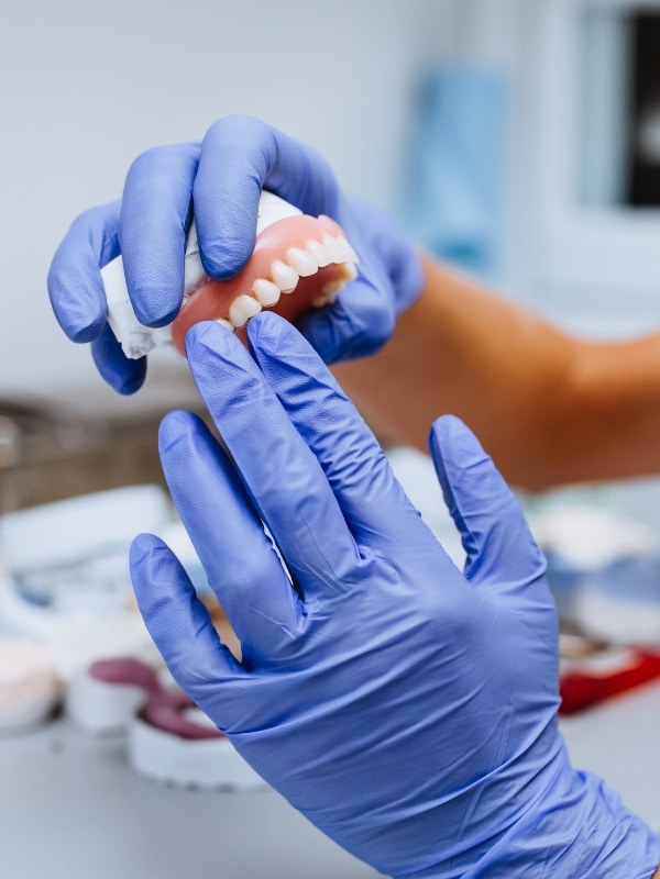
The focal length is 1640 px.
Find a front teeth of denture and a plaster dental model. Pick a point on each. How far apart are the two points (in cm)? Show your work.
Front teeth of denture: pixel (293, 276), depth ≈ 51.7 cm
Plaster dental model: pixel (251, 290), depth ≈ 51.5 cm
Offset in the image plane ≈ 1.4 cm
Depth offset = 51.7 − 51.5 = 0.2 cm
Distance = √(offset in the image plane² + depth offset²) = √(1.4² + 0.2²) = 1.4 cm
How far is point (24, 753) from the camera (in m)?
0.606
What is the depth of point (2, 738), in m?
0.618
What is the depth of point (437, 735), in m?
0.478
